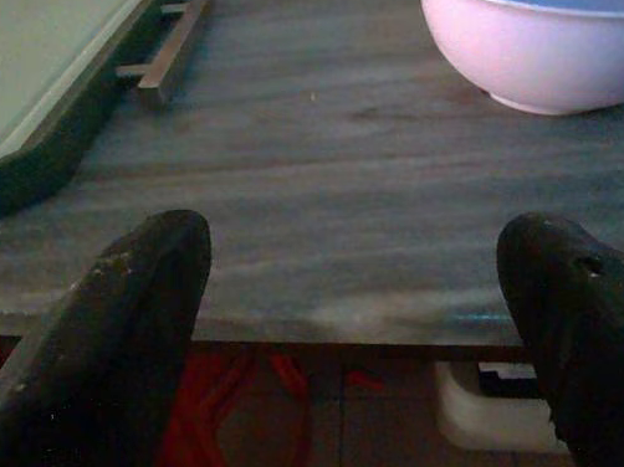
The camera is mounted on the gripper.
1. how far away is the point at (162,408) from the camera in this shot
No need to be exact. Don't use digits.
Eight centimetres
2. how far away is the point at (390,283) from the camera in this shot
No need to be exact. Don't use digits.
Seventeen centimetres
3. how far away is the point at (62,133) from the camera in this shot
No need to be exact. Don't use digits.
Twenty-two centimetres
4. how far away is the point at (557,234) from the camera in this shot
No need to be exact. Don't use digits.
Eight centimetres
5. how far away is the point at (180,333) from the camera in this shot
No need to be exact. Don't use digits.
Eight centimetres
